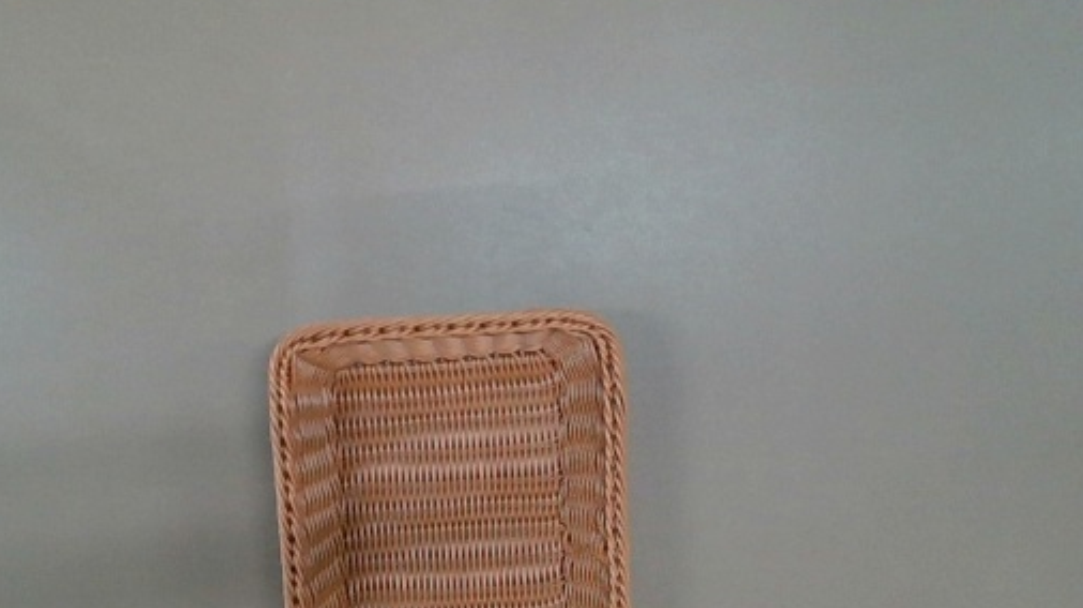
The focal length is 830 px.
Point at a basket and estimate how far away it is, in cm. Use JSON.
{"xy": [450, 448], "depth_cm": 62.9}
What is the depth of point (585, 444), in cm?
60.2
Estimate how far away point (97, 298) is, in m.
0.619
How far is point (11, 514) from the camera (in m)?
0.632
